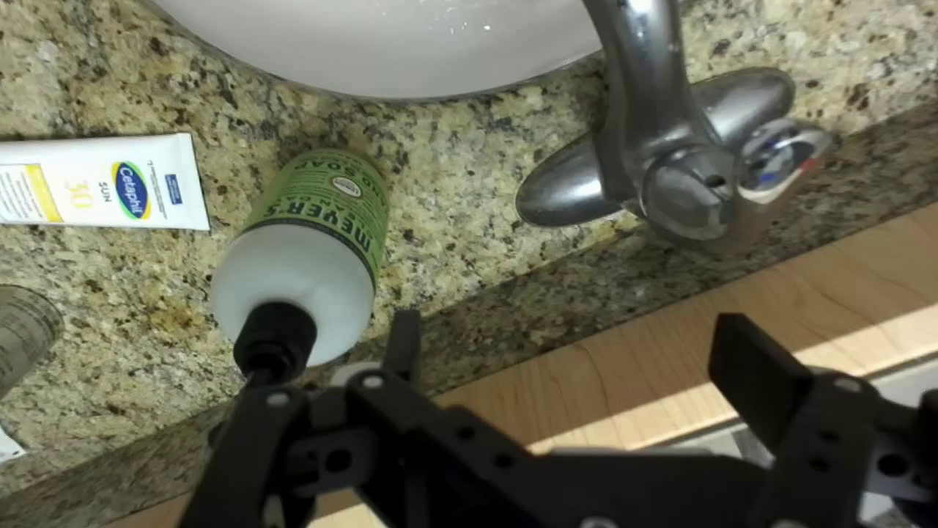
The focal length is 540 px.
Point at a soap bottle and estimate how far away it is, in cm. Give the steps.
Pixel: (311, 235)
Endpoints: (243, 228), (371, 307)
Size in the image = sqrt((371 - 243)^2 + (307 - 228)^2) = 150 px
Real size: about 5.8 cm
Distance = focal length * real size / size in the image = 540 * 5.8 / 150 = 20.9 cm
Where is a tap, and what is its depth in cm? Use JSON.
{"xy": [663, 136], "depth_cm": 23.4}
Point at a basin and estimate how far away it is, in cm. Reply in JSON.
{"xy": [410, 51], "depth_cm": 28.4}
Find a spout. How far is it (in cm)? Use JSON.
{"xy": [640, 67], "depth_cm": 21.6}
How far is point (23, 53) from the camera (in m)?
0.269
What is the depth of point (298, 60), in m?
0.283
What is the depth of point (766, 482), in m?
0.079
